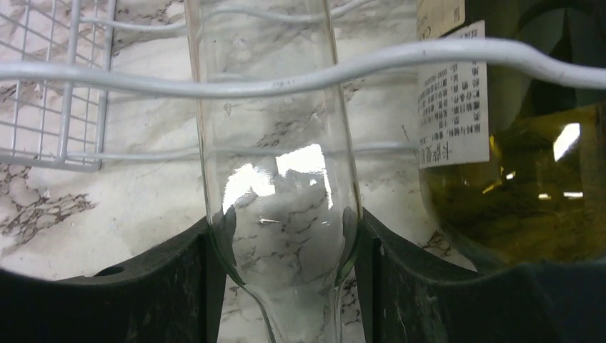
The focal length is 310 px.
Which side would I find the bottle seen at column 512, row 128 on relative to my fingers, left or right? Reply in plain English.
Answer: The lateral correction needed for the bottle seen at column 512, row 128 is to the right.
Still short of the marble after the jaws advance 0.9 centimetres straight ahead?
Answer: Yes
From the jaws, how far left or right is the marble? Give it in cm. Reply in plain English.
Answer: The left/right displacement of the marble relative to the tool tip is 13.6 centimetres left.
